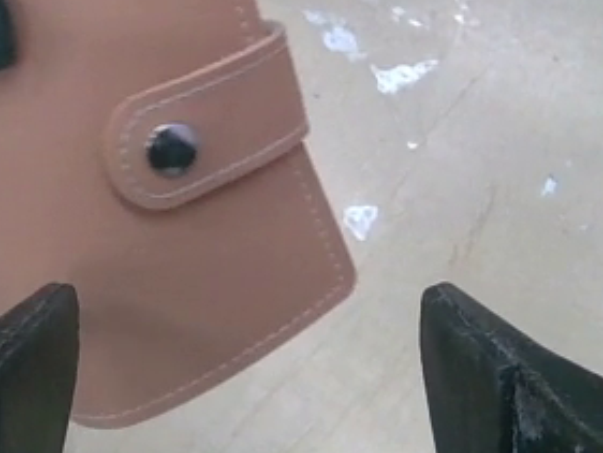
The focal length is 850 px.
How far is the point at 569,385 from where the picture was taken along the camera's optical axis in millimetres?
99

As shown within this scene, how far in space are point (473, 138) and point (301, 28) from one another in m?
0.10

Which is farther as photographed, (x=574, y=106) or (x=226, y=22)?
(x=574, y=106)

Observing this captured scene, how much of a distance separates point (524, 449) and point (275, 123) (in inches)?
3.10

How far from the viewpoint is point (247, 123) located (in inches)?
5.97

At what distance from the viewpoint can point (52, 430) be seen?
12.9 centimetres

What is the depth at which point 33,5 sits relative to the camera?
0.429 ft

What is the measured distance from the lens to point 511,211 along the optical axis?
0.38 m

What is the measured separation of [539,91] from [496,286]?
0.09 metres

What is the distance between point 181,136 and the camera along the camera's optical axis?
0.14m

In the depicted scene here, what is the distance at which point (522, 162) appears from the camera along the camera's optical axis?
380 millimetres

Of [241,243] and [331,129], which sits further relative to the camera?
[331,129]

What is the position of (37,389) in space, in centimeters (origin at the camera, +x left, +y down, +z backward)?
(3.8, 2.4, -12.0)

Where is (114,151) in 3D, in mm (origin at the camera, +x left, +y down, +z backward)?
(32, -13, -143)

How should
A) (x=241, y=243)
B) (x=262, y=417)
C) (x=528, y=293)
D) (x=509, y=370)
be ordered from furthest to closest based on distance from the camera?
(x=262, y=417), (x=528, y=293), (x=241, y=243), (x=509, y=370)

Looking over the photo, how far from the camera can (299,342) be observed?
0.40 m

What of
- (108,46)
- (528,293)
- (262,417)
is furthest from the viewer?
(262,417)

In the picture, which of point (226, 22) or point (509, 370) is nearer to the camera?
point (509, 370)

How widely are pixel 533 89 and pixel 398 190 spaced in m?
0.07

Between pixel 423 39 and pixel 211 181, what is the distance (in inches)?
10.82

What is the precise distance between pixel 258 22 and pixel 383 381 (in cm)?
26.2

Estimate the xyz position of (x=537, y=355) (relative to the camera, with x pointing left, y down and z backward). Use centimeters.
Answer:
(-3.0, 1.6, -11.0)

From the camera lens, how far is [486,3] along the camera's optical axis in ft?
1.30
